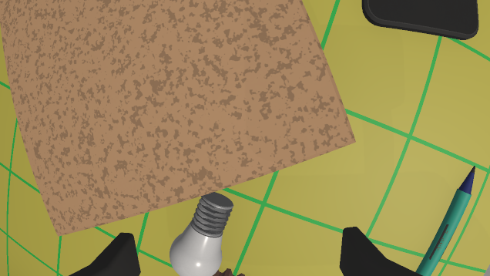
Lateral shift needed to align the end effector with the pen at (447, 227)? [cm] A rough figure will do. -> right 11
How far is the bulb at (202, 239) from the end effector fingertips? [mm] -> 25
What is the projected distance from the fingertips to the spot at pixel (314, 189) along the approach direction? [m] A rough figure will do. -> 0.03
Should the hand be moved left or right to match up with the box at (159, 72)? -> left
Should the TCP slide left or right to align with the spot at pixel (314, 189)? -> right
